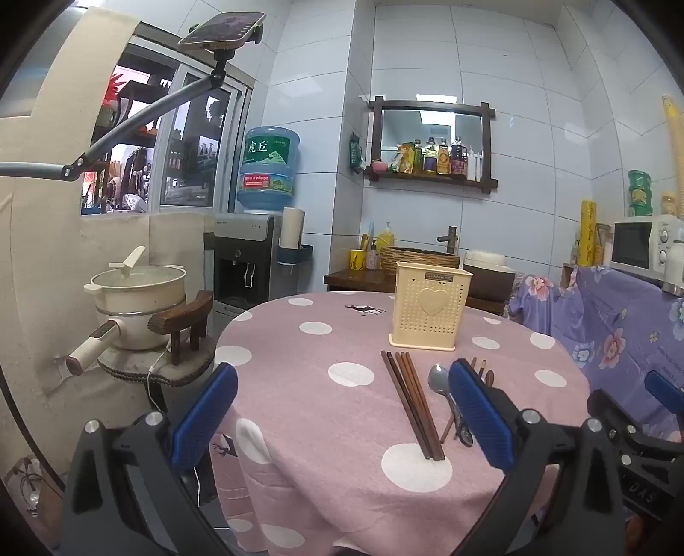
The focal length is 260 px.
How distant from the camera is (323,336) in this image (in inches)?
20.18

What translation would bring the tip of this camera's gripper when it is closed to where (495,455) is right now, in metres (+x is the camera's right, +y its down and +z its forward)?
(0.050, 0.020, -0.069)

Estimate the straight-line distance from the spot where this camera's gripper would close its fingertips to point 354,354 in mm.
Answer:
331

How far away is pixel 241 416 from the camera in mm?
258

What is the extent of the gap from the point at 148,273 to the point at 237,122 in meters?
0.94

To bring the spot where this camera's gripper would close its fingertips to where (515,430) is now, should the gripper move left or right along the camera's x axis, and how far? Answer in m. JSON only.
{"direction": "right", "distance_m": 0.054}

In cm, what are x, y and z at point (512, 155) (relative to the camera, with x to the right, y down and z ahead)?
(99.2, -77.9, 115.3)

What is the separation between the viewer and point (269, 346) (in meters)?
0.45

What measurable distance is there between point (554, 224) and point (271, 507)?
1735 millimetres

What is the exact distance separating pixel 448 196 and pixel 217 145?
50.69 inches

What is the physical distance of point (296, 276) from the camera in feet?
4.24

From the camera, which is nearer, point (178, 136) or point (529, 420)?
point (529, 420)

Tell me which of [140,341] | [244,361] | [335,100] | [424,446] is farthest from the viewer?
[335,100]

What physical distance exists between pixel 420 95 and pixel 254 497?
189.3 centimetres

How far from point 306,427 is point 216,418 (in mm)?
204

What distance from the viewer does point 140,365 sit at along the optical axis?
0.46 metres

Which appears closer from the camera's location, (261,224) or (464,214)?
(261,224)

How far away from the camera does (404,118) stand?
1.35 m

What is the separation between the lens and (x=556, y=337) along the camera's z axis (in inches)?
30.47

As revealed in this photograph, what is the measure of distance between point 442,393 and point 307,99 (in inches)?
56.38

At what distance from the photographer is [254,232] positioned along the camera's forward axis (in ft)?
3.32

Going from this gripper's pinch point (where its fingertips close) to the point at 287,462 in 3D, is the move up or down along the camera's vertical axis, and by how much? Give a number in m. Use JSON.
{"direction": "down", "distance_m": 0.133}

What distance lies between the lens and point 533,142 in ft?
3.53

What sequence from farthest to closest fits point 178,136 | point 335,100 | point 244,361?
point 335,100, point 178,136, point 244,361

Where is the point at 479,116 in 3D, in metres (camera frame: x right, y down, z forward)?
(0.816, -1.028, 1.160)

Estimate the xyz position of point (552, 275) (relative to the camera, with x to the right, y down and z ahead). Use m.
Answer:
(1.246, -0.076, 1.195)

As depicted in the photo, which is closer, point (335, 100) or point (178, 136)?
point (178, 136)
